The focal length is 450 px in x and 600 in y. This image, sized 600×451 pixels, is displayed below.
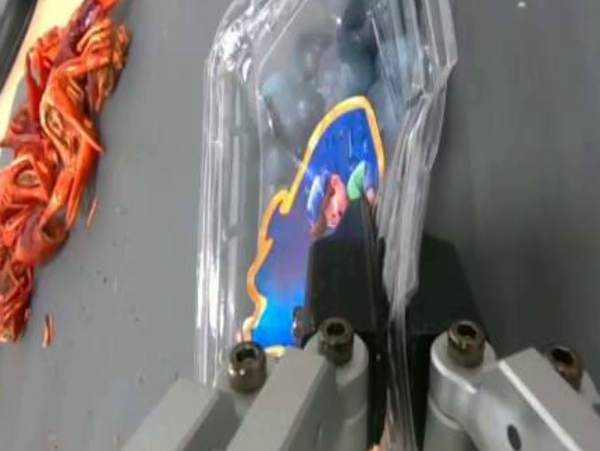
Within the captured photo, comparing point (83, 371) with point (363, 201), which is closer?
point (363, 201)

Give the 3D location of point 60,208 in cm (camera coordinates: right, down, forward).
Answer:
(-16.2, -0.9, 31.9)

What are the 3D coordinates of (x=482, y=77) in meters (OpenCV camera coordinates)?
(0.057, -0.035, 0.135)

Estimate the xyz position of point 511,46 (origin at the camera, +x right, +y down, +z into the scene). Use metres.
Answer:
(0.065, -0.041, 0.131)

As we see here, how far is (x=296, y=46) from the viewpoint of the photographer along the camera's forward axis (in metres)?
0.158

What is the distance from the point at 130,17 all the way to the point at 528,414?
35.7 cm

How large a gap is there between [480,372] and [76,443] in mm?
252

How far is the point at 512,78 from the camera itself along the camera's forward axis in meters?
0.129

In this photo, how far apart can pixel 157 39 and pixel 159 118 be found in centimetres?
5.4

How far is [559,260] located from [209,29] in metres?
0.215

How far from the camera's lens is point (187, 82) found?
267 mm

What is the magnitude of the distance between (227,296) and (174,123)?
11.3 centimetres

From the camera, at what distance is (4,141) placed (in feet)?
1.240

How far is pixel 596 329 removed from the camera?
0.102m

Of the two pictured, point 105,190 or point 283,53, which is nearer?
point 283,53

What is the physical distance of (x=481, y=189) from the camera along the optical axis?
0.128m

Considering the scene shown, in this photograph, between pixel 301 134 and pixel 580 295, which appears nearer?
pixel 580 295

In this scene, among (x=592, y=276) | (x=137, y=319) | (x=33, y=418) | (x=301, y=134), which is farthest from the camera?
(x=33, y=418)

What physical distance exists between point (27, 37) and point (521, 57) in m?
0.616

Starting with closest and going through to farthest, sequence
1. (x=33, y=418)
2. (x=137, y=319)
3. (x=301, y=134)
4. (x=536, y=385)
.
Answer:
(x=536, y=385) → (x=301, y=134) → (x=137, y=319) → (x=33, y=418)

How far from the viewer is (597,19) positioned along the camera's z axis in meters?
0.115

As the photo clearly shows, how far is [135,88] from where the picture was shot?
0.314m

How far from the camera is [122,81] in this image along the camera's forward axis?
333mm
